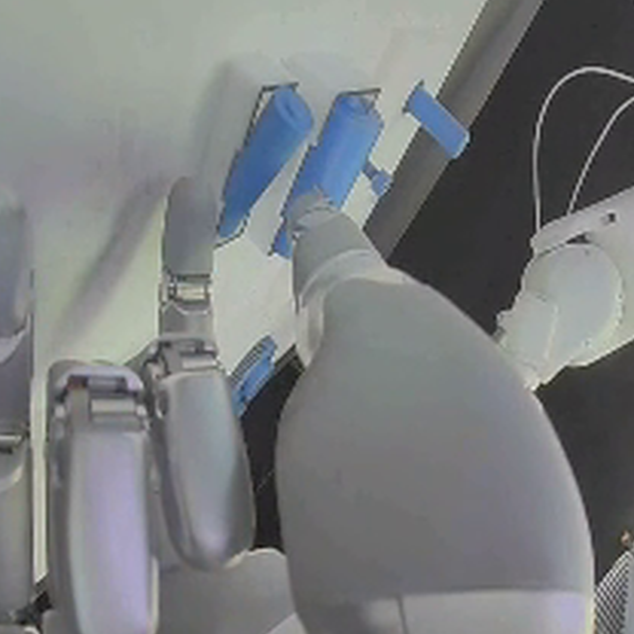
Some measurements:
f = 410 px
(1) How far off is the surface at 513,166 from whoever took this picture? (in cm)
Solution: Around 71.9 centimeters
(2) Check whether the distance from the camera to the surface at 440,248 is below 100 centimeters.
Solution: Yep
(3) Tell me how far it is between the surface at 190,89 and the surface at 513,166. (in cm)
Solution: Around 76.1 centimeters
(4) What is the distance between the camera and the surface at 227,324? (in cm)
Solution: Around 25.7 centimeters
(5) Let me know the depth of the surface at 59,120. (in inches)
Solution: Around 2.9 inches
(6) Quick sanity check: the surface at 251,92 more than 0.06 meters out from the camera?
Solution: Yep
